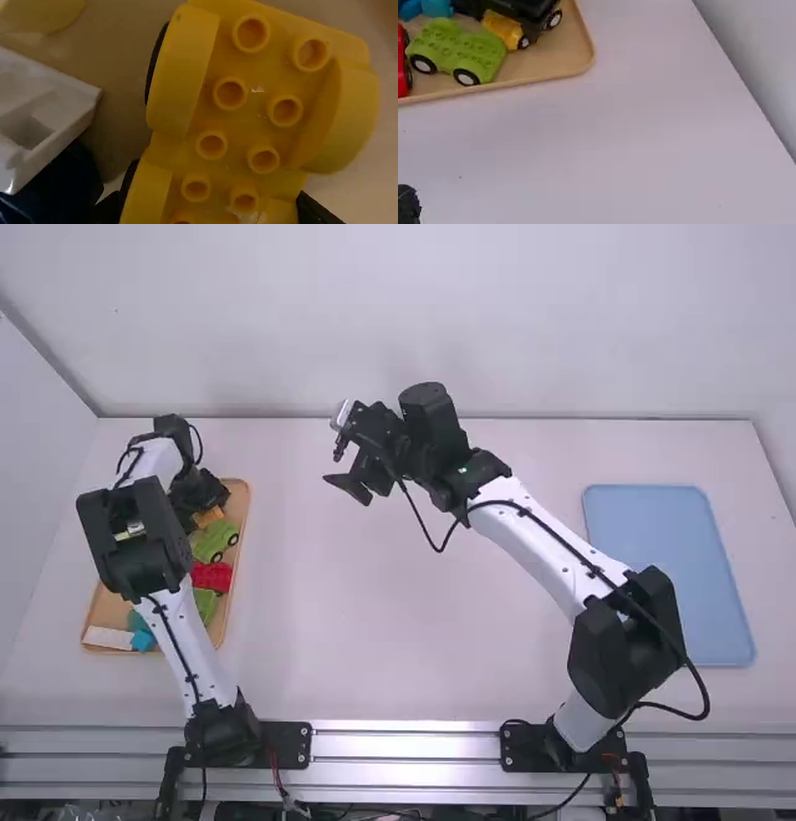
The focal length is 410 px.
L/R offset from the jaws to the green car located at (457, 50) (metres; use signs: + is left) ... 0.17
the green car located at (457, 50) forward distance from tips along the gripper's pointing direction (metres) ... 0.33
